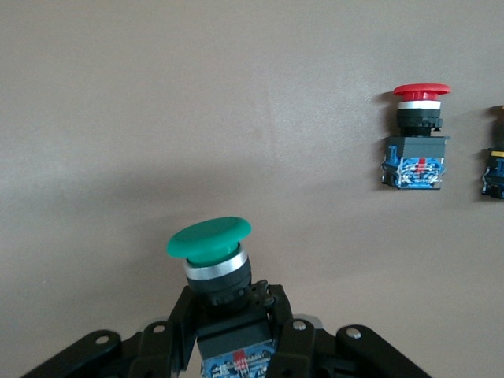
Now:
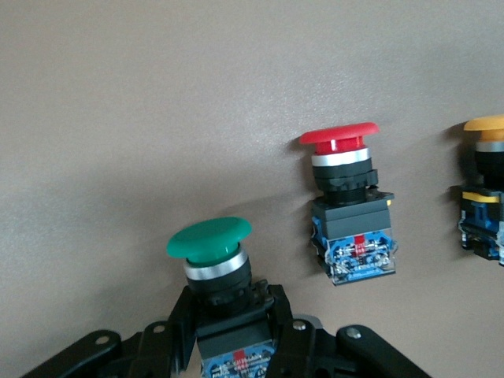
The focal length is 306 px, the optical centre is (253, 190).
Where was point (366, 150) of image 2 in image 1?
[439, 103]
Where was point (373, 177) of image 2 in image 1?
[439, 122]
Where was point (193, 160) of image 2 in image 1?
[315, 92]
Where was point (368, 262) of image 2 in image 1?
[424, 178]
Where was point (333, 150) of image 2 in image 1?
[417, 98]
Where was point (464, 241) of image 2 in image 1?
[484, 189]
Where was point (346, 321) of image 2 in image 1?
[392, 229]
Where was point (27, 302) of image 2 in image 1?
[182, 167]
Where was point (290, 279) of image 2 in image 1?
[361, 189]
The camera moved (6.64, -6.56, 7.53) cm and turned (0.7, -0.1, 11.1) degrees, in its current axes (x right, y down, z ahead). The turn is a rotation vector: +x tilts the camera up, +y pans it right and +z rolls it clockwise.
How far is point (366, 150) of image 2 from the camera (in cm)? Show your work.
Match in image 1: (439, 103)
Lens distortion: small
Corrected for the turn = (439, 103) rotated by (-0.7, 0.1, -11.1) degrees = (419, 73)
Parallax in y = 73 - 150 = -77 px
Pixels from centre = 73 - 190 = -117 px
Depth = (focal length * move down - pixels from centre * move ahead) / parallax = (306 * (-6.56) - (-117) * 7.53) / (-77) = (-2007.36 - (-881.01)) / (-77) = -1126.35 / (-77) = 14.6 cm
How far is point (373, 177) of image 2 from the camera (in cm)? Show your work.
Match in image 1: (439, 122)
Lens distortion: small
Corrected for the turn = (439, 122) rotated by (-0.7, 0.1, -11.1) degrees = (423, 91)
Parallax in y = 91 - 177 = -86 px
Pixels from centre = 91 - 190 = -99 px
Depth = (focal length * move down - pixels from centre * move ahead) / parallax = (306 * (-6.56) - (-99) * 7.53) / (-86) = (-2007.36 - (-745.47)) / (-86) = -1261.89 / (-86) = 14.7 cm
